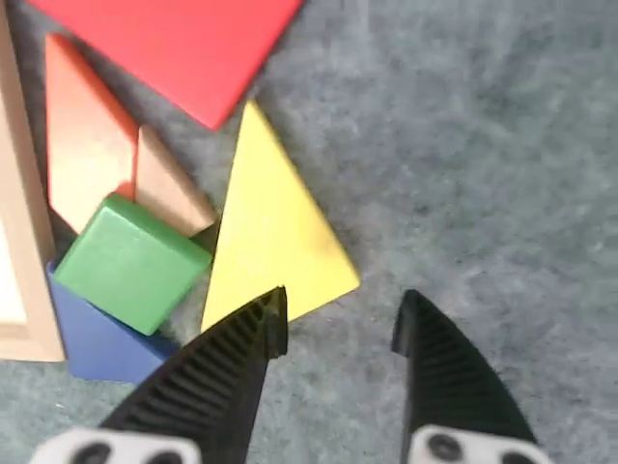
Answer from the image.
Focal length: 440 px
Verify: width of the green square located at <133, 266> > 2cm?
Yes
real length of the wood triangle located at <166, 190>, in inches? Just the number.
1.2
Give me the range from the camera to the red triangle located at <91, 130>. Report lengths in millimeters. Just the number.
134
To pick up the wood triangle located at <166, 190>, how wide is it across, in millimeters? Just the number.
18
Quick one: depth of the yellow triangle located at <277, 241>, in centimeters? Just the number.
15.0
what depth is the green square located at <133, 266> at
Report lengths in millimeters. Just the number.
144
